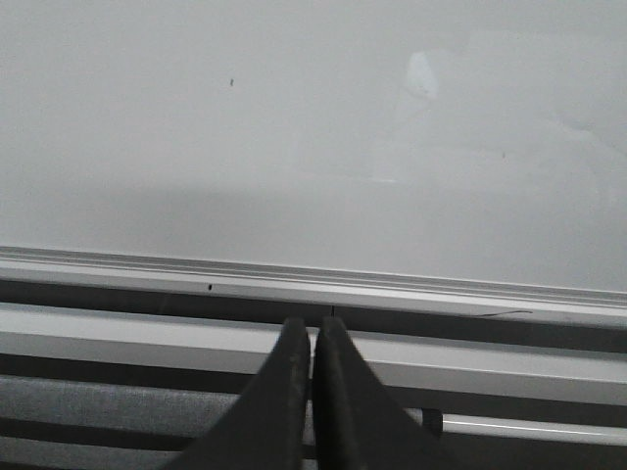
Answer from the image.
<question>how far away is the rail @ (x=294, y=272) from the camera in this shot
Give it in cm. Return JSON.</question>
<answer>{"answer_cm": 25.5}</answer>
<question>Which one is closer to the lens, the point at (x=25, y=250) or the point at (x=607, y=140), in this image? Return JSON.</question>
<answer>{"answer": "point at (x=607, y=140)"}</answer>
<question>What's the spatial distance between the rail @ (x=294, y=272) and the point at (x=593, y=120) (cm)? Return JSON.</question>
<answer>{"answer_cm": 15.2}</answer>
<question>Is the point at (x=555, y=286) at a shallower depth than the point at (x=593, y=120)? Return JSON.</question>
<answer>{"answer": false}</answer>
